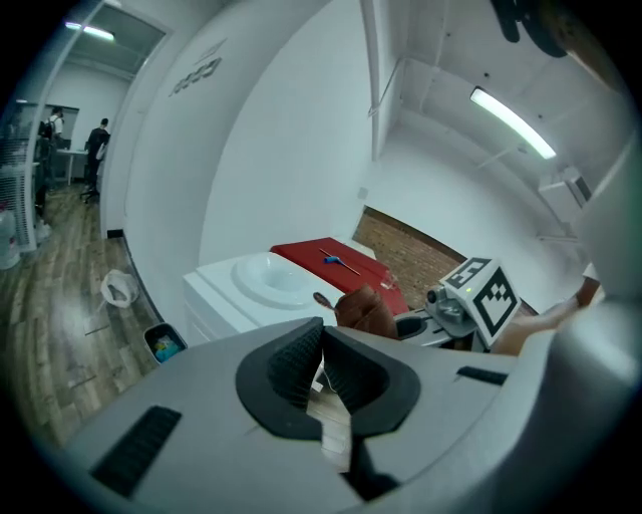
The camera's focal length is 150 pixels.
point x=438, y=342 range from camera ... 113mm.
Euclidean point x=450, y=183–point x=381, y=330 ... 3004mm.
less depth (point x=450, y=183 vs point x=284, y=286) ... Point x=284, y=286.
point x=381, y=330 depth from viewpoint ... 152mm.
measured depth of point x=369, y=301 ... 159mm.
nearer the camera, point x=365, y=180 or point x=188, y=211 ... Point x=188, y=211.
